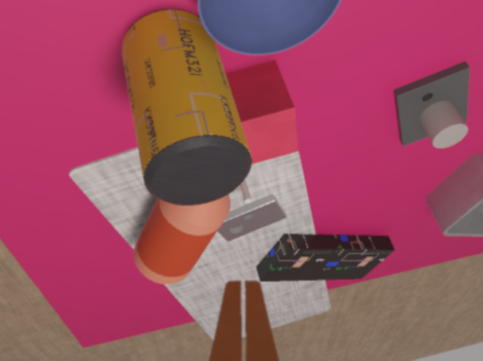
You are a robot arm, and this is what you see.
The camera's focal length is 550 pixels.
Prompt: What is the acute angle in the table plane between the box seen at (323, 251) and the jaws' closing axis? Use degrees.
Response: 25°.

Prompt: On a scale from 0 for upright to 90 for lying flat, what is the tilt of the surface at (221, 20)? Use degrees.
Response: 33°.

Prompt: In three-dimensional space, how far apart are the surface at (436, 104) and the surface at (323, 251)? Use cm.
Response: 24 centimetres.

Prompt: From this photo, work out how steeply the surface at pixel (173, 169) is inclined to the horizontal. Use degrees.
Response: 0°.

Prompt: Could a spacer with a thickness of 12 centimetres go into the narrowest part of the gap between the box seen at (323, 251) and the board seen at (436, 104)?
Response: Yes.

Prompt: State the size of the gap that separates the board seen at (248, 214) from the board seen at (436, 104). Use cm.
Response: 14 centimetres.

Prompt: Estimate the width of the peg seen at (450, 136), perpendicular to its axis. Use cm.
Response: 3 centimetres.

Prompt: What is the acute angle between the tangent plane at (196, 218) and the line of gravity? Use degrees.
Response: 54°.

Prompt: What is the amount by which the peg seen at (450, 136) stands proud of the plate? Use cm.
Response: 3 centimetres.

